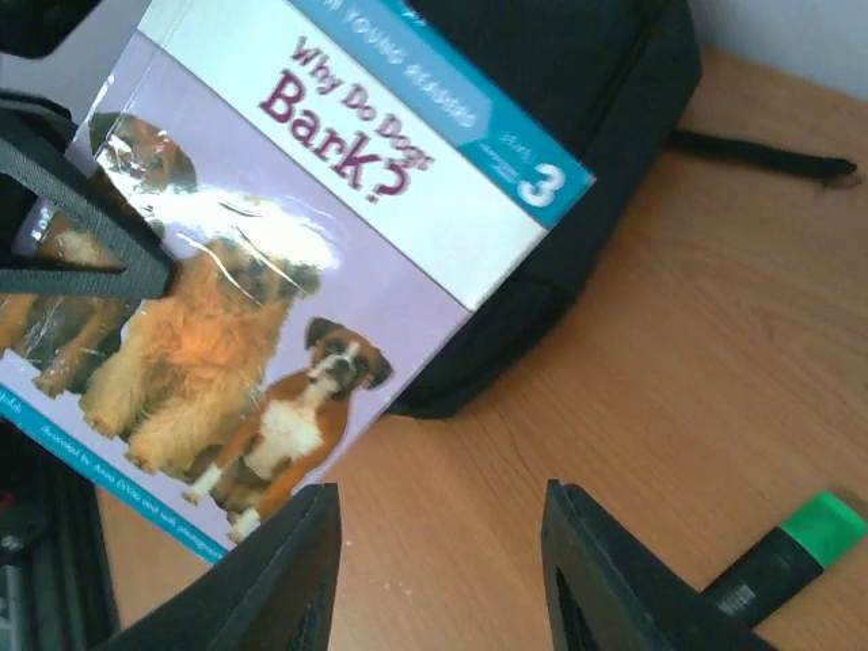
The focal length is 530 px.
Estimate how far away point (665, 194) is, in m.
0.427
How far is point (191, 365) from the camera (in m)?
0.215
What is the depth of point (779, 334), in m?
0.343
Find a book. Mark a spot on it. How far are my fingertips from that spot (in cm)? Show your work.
Where the fingertips would meet: at (440, 512), depth ≈ 9.5 cm
Book: at (342, 189), depth ≈ 19.5 cm
Ahead = object depth - fingertip depth = 19.5 - 9.5 = 10.0 cm
Right of the fingertips ≈ -3.5 cm
Down from the fingertips ≈ -8.3 cm
Total distance = sqrt(ahead^2 + right^2 + down^2) = sqrt(10.0^2 + (-3.5)^2 + (-8.3)^2) = 13.5 cm
